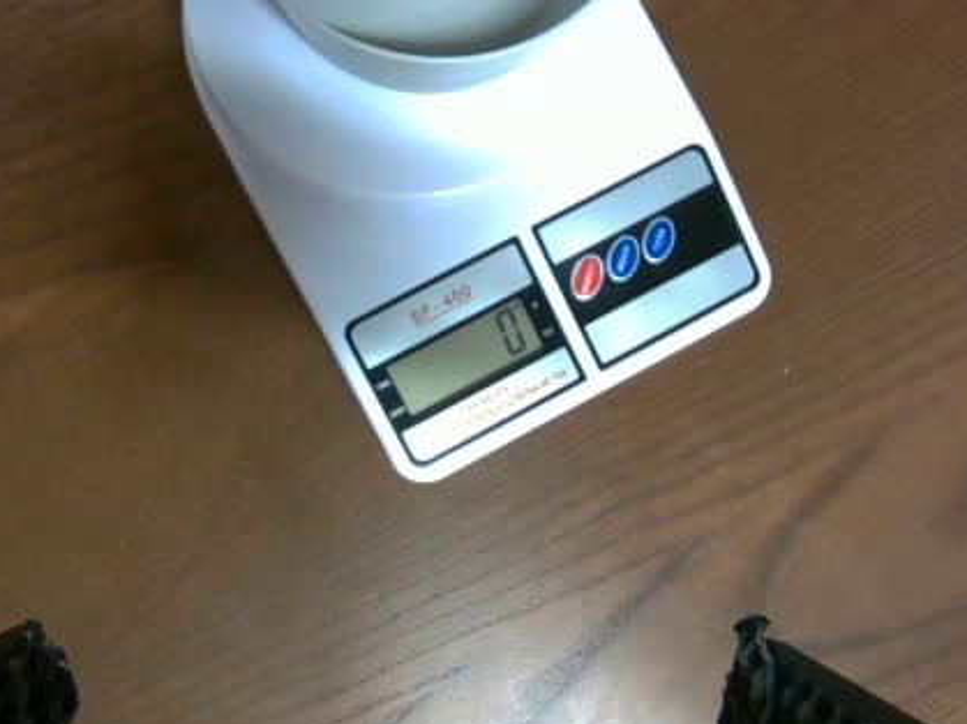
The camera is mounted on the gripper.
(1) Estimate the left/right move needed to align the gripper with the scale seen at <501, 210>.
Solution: Best guess: 33 mm to the right.
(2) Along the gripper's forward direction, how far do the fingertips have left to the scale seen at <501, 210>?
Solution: That'd be 189 mm.
